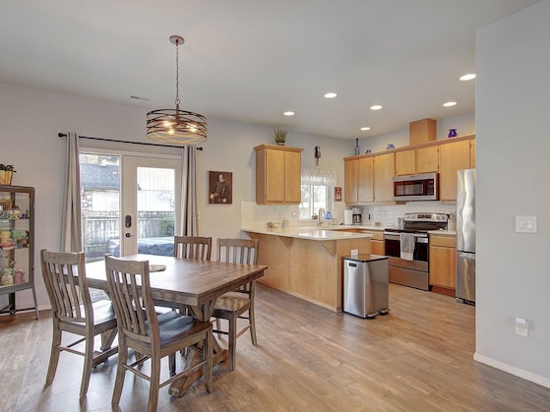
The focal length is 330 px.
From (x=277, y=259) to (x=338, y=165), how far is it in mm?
2696

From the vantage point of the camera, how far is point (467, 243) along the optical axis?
14.1 feet

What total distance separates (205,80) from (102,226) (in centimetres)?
239

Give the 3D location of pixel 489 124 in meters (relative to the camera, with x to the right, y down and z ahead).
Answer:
(1.69, -0.64, 2.65)

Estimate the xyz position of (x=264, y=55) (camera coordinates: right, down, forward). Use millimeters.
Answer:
(-106, -1410, 3063)

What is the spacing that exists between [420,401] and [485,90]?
236 cm

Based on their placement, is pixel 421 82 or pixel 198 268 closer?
pixel 198 268

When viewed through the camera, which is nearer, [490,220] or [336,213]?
[490,220]

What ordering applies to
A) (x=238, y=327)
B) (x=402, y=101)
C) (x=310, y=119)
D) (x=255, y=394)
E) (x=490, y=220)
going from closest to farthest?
(x=255, y=394) → (x=490, y=220) → (x=238, y=327) → (x=402, y=101) → (x=310, y=119)

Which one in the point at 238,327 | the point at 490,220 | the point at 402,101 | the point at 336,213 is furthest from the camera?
the point at 336,213

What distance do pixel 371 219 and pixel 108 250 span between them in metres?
4.79

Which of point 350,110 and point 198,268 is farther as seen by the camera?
point 350,110

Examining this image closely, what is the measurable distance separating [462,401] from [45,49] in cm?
428

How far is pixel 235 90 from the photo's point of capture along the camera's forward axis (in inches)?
157

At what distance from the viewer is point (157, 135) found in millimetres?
2781

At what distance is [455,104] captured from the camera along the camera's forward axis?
4644 millimetres

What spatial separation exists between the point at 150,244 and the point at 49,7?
10.3 ft

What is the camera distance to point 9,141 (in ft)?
12.2

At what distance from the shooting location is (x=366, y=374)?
2499mm

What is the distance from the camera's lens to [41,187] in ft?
12.8

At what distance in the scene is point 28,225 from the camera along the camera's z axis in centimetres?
367

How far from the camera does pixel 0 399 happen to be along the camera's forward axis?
2083 mm

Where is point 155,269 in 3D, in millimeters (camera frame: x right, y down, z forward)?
(-1000, 536, 2701)
